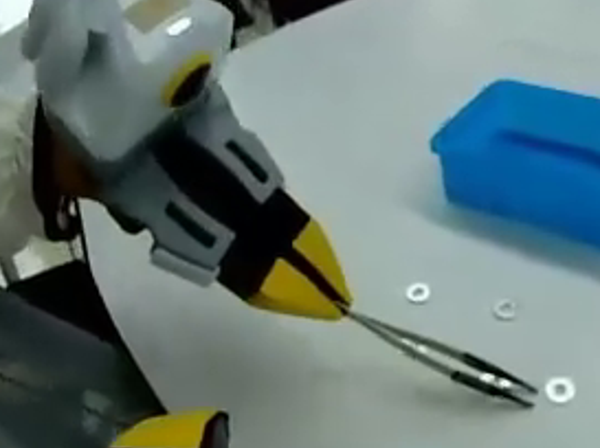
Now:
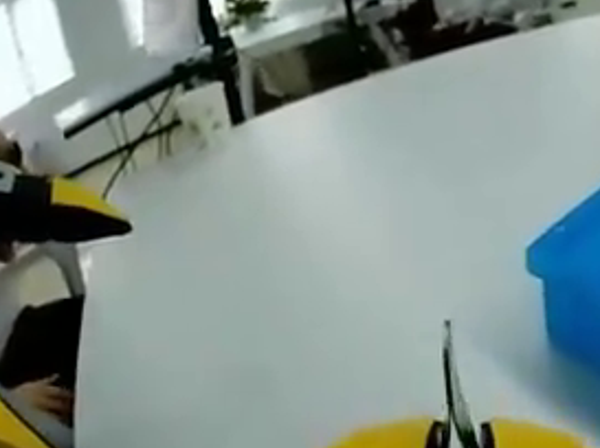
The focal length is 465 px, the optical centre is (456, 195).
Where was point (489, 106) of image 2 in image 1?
[371, 54]
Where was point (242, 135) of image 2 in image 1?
hidden
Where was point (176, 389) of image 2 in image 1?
hidden
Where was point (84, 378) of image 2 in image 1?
[113, 306]
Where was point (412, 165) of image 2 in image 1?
[323, 105]
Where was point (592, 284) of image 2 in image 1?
[469, 153]
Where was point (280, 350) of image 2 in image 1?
hidden
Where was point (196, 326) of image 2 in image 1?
hidden
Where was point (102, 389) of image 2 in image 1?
[135, 306]
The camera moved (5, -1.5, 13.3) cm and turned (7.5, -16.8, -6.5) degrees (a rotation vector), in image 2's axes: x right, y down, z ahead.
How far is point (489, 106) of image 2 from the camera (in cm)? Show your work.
Match in image 1: (371, 54)
Lens distortion: too large to triangulate
Depth ≈ 50.6 cm
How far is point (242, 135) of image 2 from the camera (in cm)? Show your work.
Match in image 1: hidden, so can't triangulate
Depth ≈ 57.7 cm
